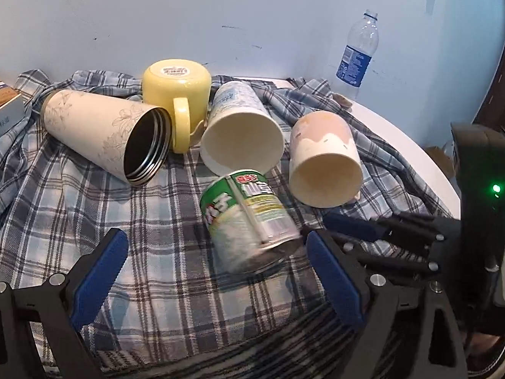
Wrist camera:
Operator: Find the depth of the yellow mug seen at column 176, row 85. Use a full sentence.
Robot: The camera is separated from the yellow mug seen at column 176, row 85 by 24.2 cm.
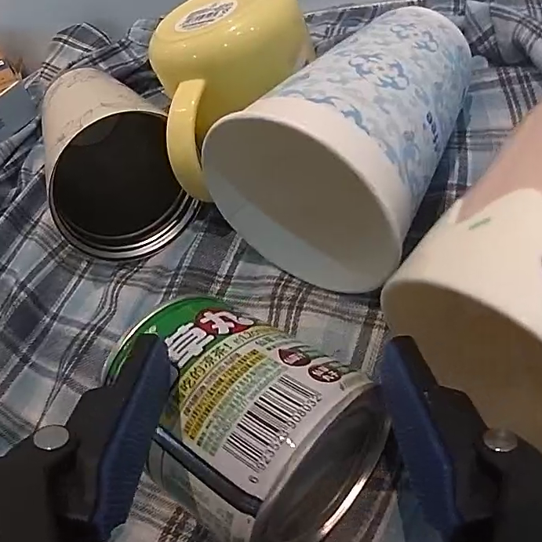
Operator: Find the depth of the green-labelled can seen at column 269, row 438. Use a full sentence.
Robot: The camera is separated from the green-labelled can seen at column 269, row 438 by 10.5 cm.
